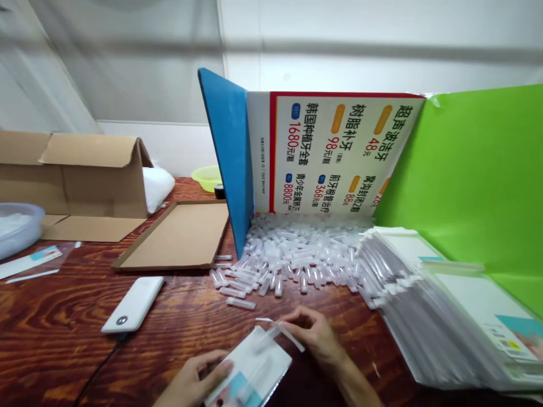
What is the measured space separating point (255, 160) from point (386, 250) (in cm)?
53.9

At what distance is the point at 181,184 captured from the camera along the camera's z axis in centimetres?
111.7

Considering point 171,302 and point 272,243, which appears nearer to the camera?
point 171,302

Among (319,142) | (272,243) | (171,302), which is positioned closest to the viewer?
(171,302)

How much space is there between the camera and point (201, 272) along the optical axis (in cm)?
54.6

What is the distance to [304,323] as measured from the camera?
361 millimetres

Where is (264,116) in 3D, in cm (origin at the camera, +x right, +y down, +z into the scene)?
(-2.0, -34.0, 51.9)

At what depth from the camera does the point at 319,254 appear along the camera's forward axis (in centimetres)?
59.0

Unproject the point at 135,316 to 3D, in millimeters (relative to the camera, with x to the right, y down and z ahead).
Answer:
(-308, 341, 411)

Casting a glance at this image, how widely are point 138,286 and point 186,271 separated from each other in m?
0.117

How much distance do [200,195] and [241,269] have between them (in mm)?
662

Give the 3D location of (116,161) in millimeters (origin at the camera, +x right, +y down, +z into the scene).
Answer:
(-574, -209, 665)

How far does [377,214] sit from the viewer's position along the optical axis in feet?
2.402

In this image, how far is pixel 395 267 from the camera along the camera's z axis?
0.422m

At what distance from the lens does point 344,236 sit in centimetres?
65.1

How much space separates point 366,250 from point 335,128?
504 millimetres

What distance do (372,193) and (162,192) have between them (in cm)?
95.7

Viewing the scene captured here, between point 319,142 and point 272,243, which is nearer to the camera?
point 319,142

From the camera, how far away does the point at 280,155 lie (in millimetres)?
616

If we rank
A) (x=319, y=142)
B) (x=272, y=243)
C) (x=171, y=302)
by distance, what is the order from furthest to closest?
(x=272, y=243), (x=319, y=142), (x=171, y=302)

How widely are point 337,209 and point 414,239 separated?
0.340 meters

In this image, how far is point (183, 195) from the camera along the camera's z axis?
100.2 centimetres
